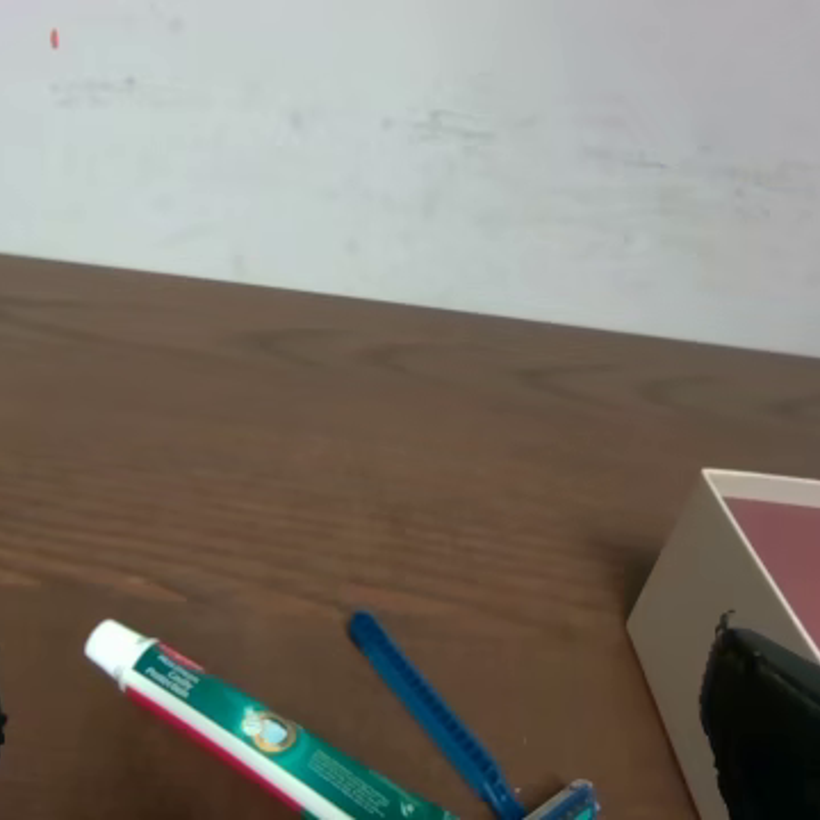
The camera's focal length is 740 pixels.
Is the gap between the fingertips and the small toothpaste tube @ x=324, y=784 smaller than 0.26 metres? Yep
